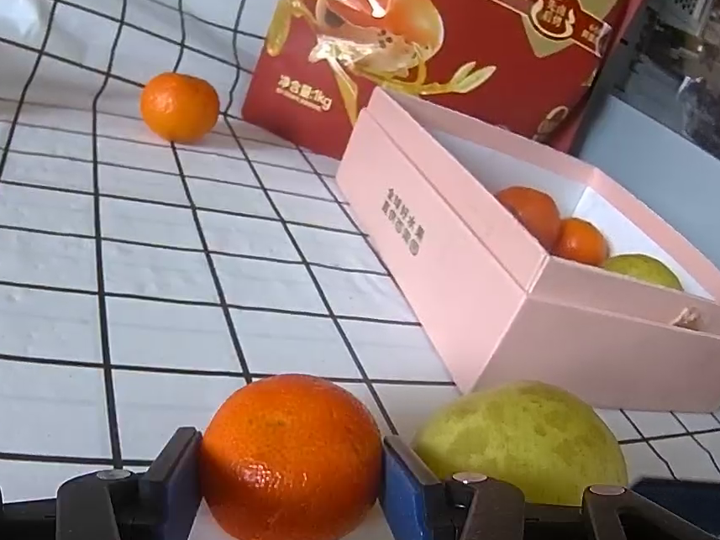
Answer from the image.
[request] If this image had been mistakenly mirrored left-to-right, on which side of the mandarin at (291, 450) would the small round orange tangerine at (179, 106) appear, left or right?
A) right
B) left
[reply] A
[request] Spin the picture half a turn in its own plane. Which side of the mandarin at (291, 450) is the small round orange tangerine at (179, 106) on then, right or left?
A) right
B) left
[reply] A
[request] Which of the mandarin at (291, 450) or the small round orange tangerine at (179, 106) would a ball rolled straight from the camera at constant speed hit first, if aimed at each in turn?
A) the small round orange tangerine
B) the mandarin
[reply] B
